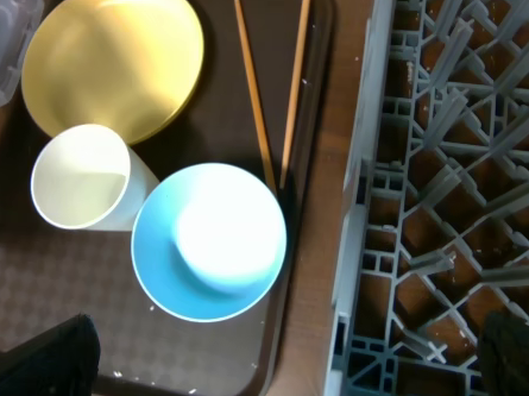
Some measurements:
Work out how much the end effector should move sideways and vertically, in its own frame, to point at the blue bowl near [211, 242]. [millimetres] Move 61 millimetres left and 95 millimetres down.
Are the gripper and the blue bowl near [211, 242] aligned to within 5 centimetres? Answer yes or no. No
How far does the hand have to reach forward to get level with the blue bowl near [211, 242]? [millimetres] Estimated 219 millimetres.
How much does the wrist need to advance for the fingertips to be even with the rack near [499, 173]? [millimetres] 227 millimetres or so.
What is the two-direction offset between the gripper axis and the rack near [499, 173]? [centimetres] Go 17.8 centimetres right and 3.4 centimetres down.
